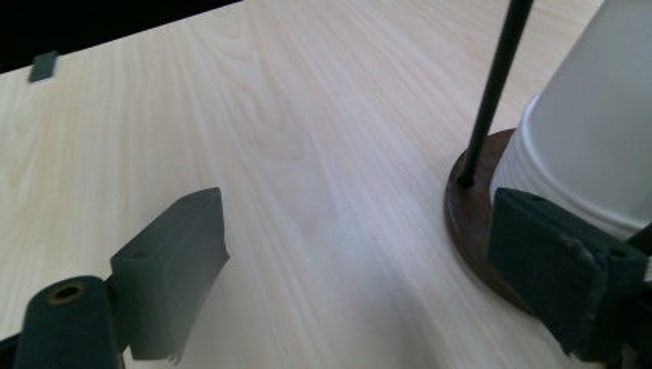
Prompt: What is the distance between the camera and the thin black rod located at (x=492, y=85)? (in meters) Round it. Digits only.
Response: 0.12

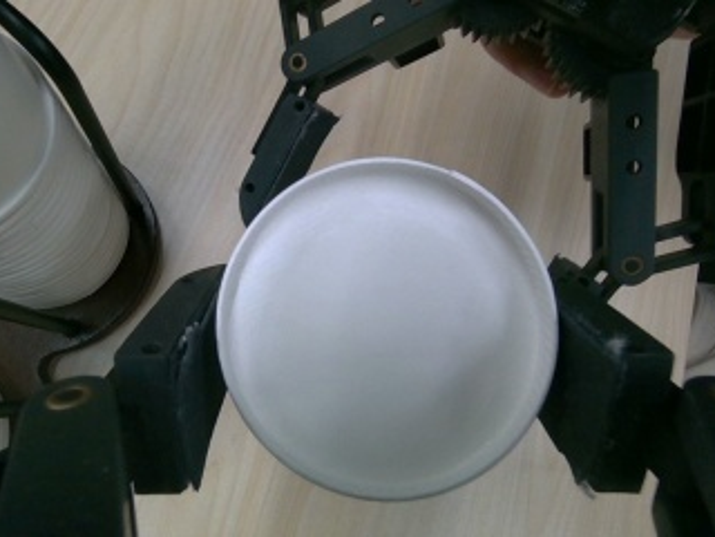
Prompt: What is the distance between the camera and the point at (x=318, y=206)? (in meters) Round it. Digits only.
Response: 0.09

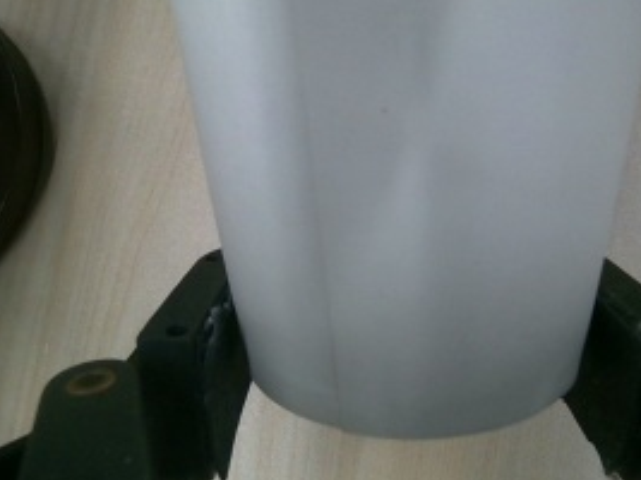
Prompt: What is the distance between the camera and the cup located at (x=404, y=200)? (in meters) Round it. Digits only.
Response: 0.05

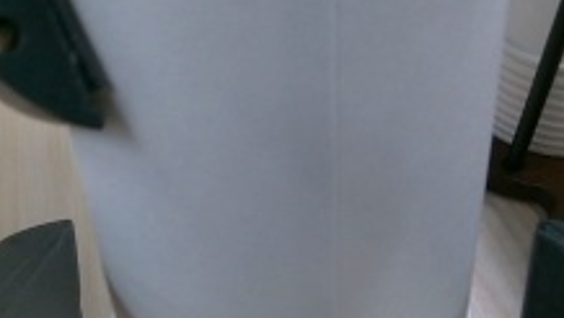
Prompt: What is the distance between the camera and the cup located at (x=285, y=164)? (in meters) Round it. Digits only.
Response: 0.07

